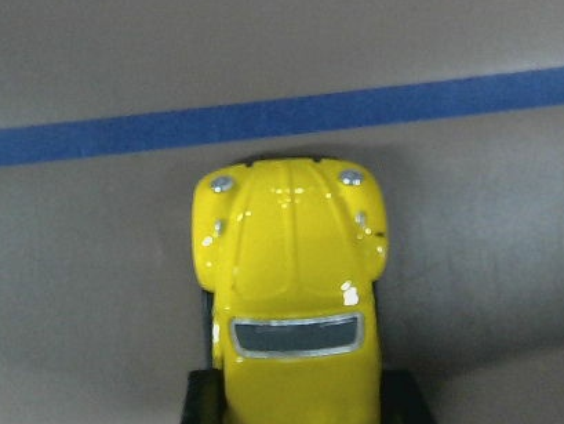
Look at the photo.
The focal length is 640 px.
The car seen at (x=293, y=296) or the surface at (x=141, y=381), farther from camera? the surface at (x=141, y=381)
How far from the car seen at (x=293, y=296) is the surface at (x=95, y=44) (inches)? about 3.4 in
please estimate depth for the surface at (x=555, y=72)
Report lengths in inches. about 6.9 in
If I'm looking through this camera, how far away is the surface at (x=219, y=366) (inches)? about 5.9 in
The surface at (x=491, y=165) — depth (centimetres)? about 17.8 cm
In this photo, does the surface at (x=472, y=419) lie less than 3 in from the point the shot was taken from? no
